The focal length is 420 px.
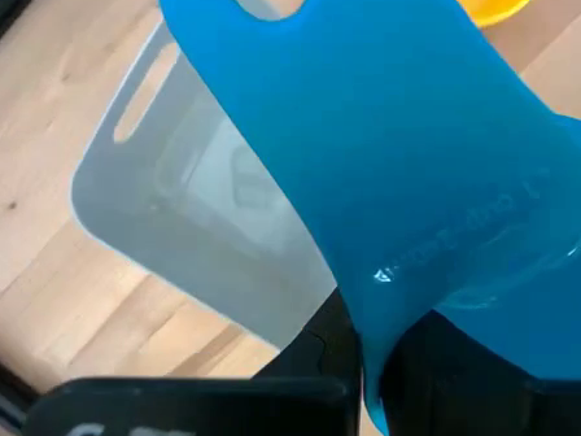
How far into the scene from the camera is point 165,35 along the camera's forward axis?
193mm

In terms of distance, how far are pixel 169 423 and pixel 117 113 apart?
0.19m

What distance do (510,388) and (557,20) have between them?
0.29 meters

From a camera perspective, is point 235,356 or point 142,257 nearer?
point 142,257

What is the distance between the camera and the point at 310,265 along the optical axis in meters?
0.29

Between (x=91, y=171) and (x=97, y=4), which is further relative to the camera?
(x=97, y=4)

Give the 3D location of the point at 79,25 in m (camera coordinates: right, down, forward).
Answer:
(-0.127, -0.116, 0.263)

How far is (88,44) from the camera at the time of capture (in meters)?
0.27

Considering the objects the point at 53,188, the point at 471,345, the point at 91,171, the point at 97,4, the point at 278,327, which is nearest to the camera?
the point at 471,345

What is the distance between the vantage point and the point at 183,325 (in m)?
0.30

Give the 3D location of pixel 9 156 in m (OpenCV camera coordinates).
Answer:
(-0.178, -0.039, 0.281)

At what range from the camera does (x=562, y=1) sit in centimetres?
24.5

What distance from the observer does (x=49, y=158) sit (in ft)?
0.92

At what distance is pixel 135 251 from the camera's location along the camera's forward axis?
0.735 ft

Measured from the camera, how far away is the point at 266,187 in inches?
10.89

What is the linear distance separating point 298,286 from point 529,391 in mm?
256

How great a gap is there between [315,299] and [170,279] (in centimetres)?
10.6

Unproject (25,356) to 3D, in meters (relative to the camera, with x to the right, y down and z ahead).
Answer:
(-0.185, 0.097, 0.308)

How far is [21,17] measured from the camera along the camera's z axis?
0.865 ft

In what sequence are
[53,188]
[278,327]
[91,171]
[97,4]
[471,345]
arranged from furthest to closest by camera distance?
[53,188]
[97,4]
[278,327]
[91,171]
[471,345]

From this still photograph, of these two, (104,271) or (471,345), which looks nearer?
(471,345)

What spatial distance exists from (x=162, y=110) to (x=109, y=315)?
0.15 metres

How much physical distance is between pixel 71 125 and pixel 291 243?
6.20 inches
